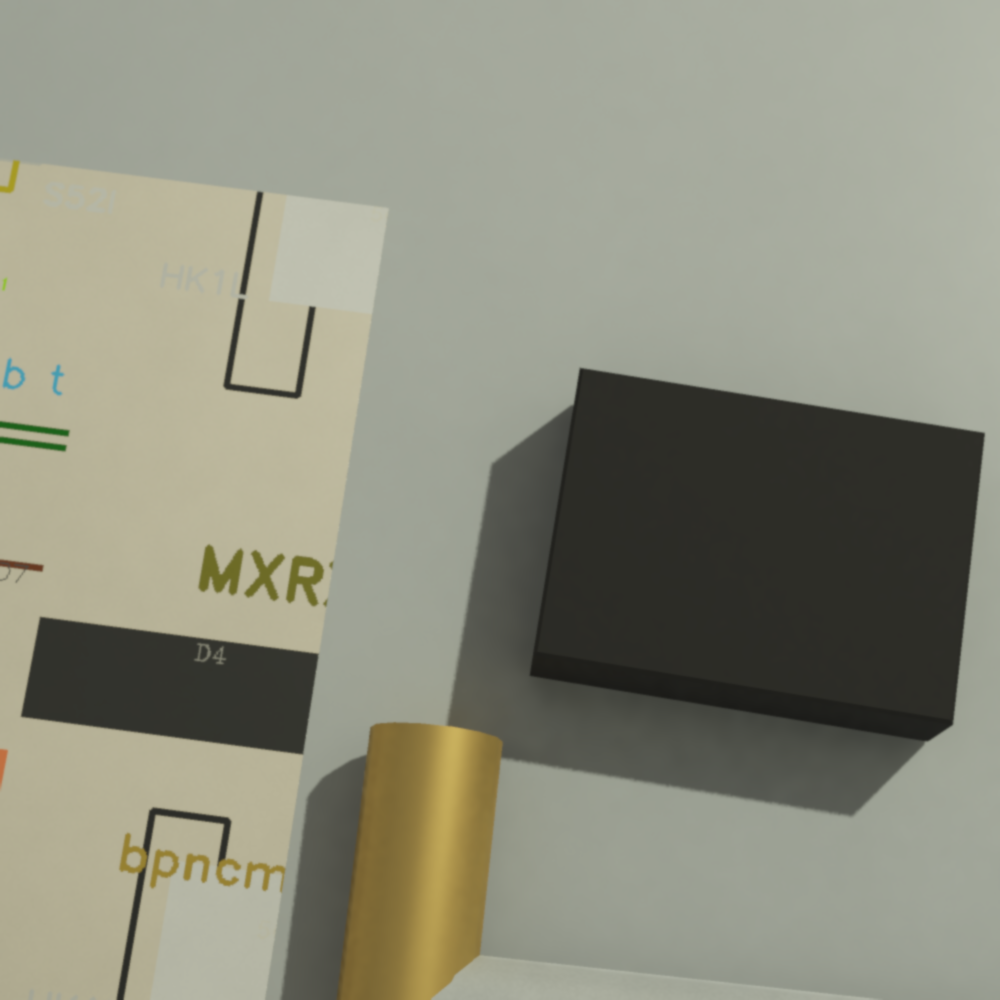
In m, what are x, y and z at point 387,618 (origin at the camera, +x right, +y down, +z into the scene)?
(-0.024, 0.025, 0.440)

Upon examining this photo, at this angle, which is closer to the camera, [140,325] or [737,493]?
[737,493]

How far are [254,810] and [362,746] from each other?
2.6 centimetres

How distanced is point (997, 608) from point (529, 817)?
10.9 cm

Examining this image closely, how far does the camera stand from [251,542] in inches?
17.46

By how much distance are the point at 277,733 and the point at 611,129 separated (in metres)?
0.15

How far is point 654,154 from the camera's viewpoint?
0.47 meters

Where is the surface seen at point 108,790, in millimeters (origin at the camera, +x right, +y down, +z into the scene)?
(-81, 60, 430)

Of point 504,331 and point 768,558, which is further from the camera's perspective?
point 504,331

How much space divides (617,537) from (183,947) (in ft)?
0.40

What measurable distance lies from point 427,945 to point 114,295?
6.30 inches

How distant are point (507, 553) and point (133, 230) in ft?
0.36

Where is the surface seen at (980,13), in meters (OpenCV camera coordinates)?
(0.111, -0.112, 0.478)

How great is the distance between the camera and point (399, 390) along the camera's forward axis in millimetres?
453

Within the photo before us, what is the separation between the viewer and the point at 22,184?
46.4 cm

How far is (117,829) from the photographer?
16.84 inches

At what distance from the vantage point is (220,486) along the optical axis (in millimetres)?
447

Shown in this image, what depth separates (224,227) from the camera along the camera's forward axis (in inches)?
18.18

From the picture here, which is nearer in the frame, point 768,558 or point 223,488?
point 768,558

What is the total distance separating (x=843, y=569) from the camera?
41.8 cm

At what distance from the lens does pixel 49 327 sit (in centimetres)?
45.5
